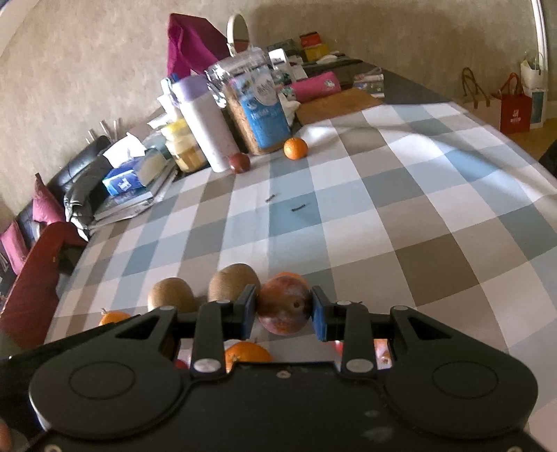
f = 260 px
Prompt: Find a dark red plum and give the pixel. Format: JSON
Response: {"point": [284, 305]}

